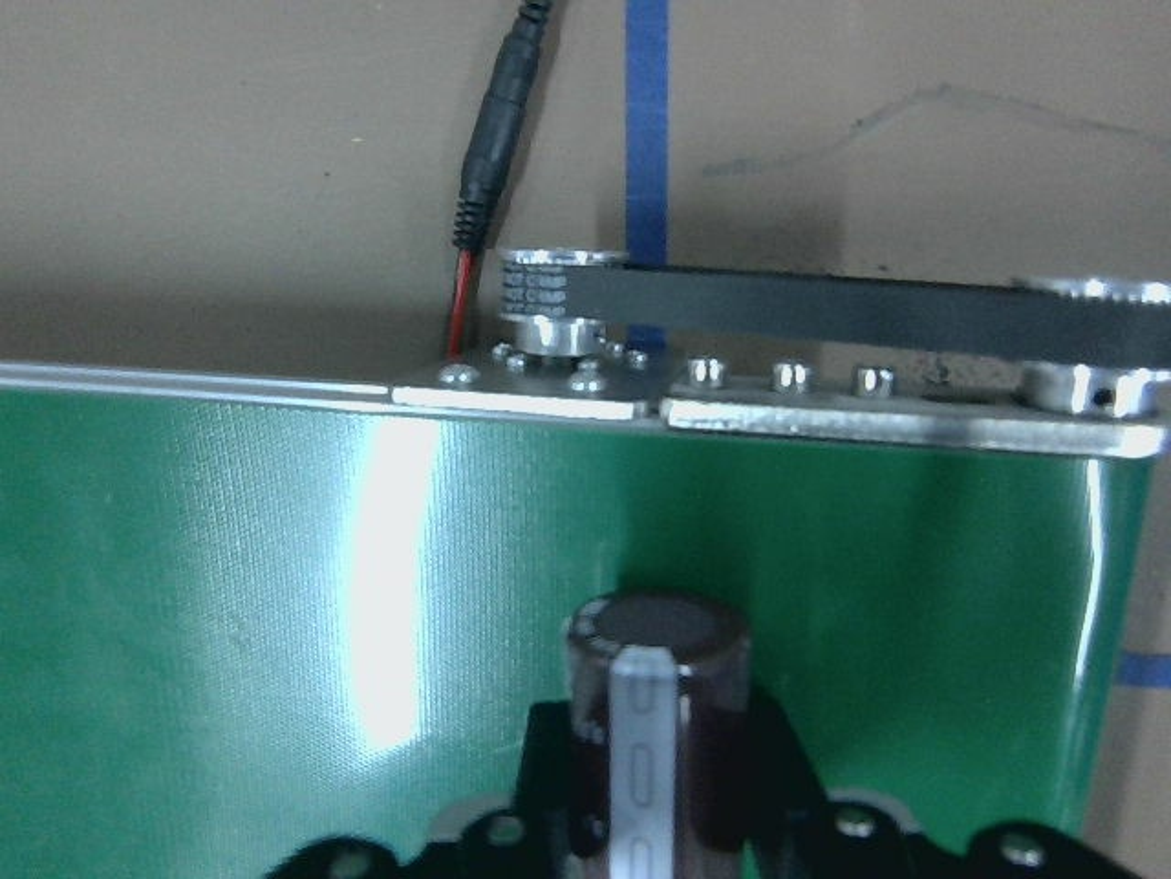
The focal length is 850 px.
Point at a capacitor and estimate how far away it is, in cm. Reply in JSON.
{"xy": [655, 705], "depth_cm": 12.5}
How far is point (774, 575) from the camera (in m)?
0.15
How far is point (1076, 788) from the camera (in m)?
0.15
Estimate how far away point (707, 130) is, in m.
0.20
